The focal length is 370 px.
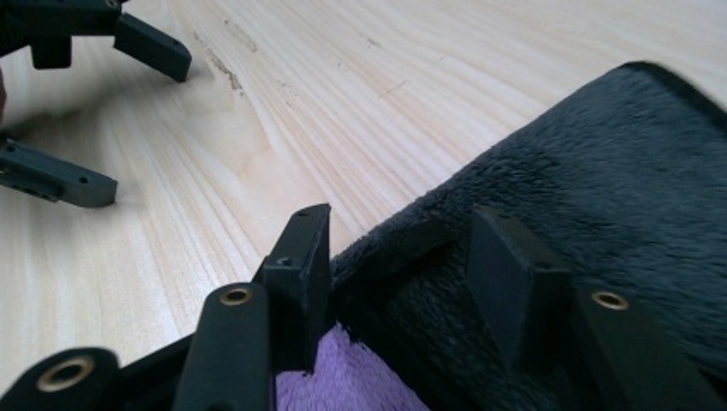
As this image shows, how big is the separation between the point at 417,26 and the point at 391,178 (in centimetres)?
11.7

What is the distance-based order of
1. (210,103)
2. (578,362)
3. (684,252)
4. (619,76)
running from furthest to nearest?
1. (210,103)
2. (619,76)
3. (684,252)
4. (578,362)

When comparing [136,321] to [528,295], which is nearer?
[528,295]

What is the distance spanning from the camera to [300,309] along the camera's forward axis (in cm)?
7.0

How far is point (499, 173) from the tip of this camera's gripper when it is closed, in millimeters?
46

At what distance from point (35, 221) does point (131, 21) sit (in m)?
0.120

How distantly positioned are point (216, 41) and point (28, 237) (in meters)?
0.161

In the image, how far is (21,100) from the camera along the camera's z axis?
258 mm

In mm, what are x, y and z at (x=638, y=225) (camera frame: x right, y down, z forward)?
(88, 6, 118)

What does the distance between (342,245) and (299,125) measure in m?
0.076

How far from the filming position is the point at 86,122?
22.8 cm

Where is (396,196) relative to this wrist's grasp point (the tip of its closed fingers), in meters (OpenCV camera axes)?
(0.005, -0.010, 0.043)

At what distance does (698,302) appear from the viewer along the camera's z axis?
10.3 centimetres

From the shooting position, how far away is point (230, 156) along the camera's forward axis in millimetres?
187

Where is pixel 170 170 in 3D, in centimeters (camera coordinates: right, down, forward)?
(-9.8, -1.8, 18.9)

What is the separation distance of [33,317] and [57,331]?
0.053ft

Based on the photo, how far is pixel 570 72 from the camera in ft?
0.590

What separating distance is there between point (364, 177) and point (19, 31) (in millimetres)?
184

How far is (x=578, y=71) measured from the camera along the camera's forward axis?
0.179 m

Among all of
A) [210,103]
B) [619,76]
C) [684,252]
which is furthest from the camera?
[210,103]

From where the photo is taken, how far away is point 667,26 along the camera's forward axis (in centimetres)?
18.7

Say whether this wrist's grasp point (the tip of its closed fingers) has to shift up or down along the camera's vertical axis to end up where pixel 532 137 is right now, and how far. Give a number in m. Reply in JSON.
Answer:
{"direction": "up", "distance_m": 0.031}

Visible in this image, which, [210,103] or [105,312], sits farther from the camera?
[210,103]

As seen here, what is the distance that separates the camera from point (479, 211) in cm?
9.0

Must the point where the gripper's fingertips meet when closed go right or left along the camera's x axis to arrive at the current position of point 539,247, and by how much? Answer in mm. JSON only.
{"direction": "right", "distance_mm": 26}

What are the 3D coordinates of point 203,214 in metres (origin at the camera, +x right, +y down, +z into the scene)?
(-0.072, 0.004, 0.168)

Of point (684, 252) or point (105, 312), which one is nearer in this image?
point (684, 252)
